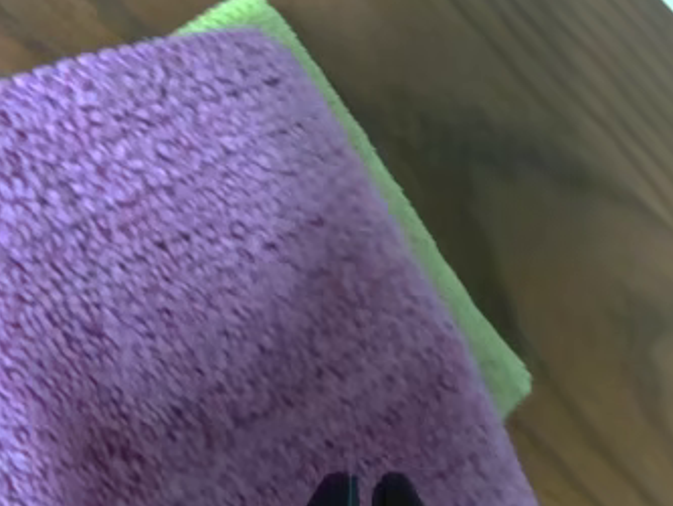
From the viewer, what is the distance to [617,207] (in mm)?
211

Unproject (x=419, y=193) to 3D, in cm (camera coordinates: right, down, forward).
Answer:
(2.4, -1.7, 18.9)

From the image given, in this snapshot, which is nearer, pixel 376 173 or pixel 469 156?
pixel 376 173

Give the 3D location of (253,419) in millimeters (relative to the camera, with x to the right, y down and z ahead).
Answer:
(-16, 32, 127)

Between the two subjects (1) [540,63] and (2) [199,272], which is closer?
(2) [199,272]

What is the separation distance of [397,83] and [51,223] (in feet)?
0.35

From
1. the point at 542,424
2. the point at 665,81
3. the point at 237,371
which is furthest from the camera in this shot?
the point at 665,81

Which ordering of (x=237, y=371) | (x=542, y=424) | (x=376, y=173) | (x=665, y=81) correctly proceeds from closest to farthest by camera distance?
(x=237, y=371) → (x=376, y=173) → (x=542, y=424) → (x=665, y=81)

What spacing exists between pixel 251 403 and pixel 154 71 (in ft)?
0.23

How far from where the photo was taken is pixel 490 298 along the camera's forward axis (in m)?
0.19

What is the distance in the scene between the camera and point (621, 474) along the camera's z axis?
0.20 m

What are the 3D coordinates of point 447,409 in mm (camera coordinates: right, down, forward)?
(23, 32, 134)

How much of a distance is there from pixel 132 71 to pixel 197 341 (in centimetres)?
5.5

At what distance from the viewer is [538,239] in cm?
20.1

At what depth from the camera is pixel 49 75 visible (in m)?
0.13

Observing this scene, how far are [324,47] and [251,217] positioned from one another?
0.232ft

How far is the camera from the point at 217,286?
13.1 centimetres

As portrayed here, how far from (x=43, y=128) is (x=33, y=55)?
4.2 cm

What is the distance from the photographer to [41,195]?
0.410ft

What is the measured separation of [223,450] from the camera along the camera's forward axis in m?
0.12

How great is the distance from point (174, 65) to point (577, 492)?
16.7cm

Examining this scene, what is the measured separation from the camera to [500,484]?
0.13 meters
